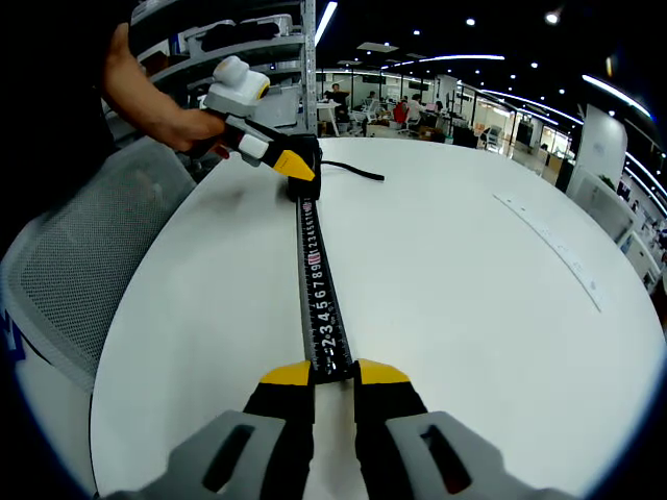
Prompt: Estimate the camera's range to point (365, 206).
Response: roughly 27.6 centimeters

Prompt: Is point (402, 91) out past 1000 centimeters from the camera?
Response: no

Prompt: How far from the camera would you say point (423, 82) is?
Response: roughly 426.4 centimeters

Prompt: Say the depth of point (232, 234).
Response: roughly 23.2 centimeters

